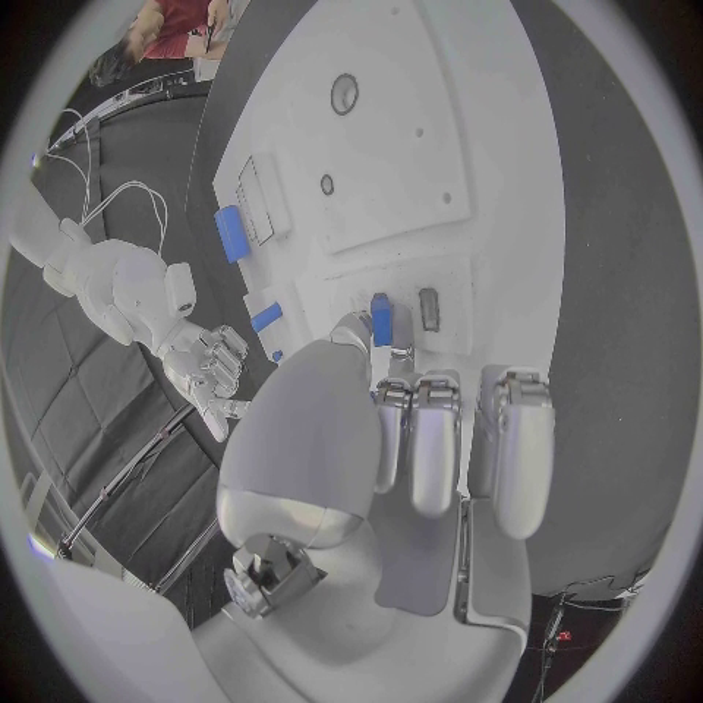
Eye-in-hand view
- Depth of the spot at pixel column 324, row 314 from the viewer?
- Its depth is about 206 mm.
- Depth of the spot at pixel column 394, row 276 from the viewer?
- Its depth is about 127 mm.
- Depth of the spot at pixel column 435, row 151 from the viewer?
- Its depth is about 77 mm.
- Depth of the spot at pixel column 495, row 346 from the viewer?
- Its depth is about 109 mm.
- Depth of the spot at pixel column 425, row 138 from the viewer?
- Its depth is about 76 mm.
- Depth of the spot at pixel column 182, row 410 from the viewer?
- Its depth is about 500 mm.
